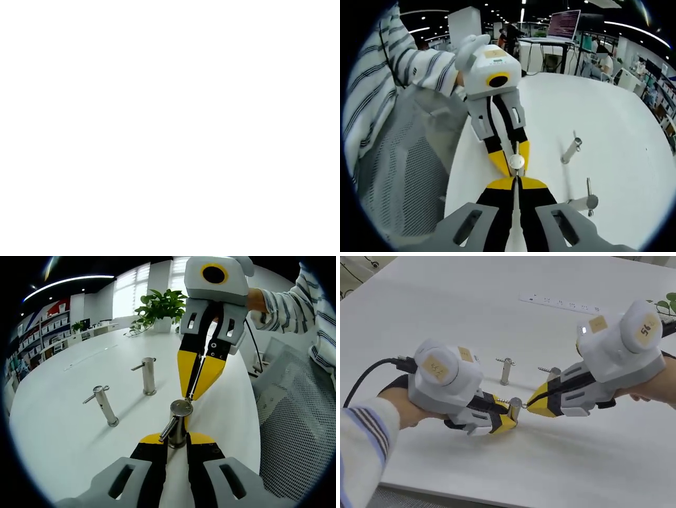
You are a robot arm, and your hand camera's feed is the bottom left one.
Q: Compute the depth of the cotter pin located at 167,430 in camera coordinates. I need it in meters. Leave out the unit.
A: 0.083
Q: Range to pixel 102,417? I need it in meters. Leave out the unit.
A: 0.142
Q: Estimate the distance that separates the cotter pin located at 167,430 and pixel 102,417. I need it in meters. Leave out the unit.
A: 0.126
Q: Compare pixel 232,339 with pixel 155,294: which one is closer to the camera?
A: pixel 232,339
